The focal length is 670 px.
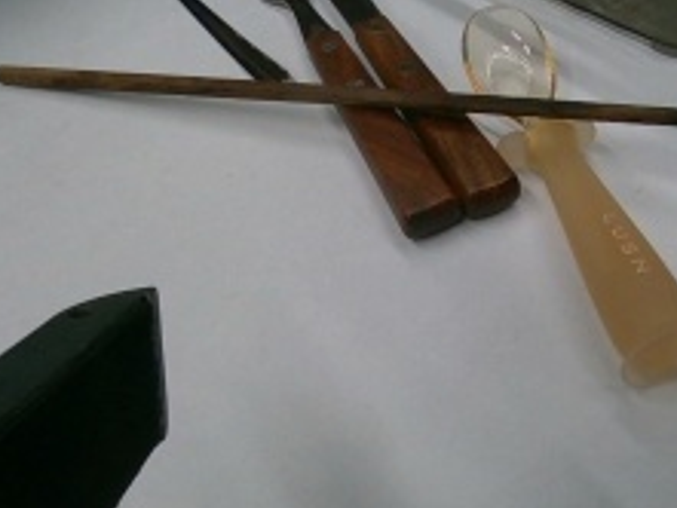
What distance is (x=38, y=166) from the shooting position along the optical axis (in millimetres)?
233

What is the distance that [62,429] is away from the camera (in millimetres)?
68

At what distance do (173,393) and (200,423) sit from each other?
0.01 metres

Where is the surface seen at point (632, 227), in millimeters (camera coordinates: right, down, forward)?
(68, -6, 147)

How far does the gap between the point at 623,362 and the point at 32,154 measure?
0.20 meters

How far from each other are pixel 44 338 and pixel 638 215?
0.14 metres

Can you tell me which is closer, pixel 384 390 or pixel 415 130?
pixel 384 390

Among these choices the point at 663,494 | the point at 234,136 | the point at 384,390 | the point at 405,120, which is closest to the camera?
the point at 663,494

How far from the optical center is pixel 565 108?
177 millimetres

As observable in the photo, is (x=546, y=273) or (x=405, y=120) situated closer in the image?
(x=546, y=273)

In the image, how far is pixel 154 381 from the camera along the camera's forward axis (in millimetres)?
85

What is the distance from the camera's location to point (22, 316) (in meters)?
0.19

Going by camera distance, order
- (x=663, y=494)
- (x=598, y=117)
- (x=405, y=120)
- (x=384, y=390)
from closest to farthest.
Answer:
(x=663, y=494) → (x=384, y=390) → (x=598, y=117) → (x=405, y=120)

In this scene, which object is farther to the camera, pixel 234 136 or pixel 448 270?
pixel 234 136

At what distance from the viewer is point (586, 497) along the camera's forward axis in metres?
0.12

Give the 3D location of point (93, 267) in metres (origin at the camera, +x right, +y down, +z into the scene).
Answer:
(-0.069, 0.004, 0.196)

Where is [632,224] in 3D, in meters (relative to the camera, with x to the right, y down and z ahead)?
(0.068, -0.007, 0.148)

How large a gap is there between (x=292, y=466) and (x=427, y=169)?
0.08m

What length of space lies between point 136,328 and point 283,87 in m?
0.14

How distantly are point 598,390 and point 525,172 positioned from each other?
69 millimetres

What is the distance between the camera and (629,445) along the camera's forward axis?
0.13 m

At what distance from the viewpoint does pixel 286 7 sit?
0.879 feet

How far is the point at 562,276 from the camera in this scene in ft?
0.52
